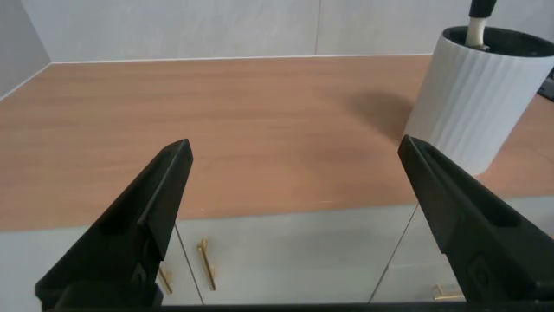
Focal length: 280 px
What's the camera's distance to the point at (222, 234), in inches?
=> 18 in
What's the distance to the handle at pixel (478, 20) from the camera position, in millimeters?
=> 366 mm
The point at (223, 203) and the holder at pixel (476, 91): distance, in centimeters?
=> 39 cm
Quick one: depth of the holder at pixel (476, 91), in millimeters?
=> 387 mm
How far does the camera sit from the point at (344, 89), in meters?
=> 0.71 m
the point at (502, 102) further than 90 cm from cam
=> no
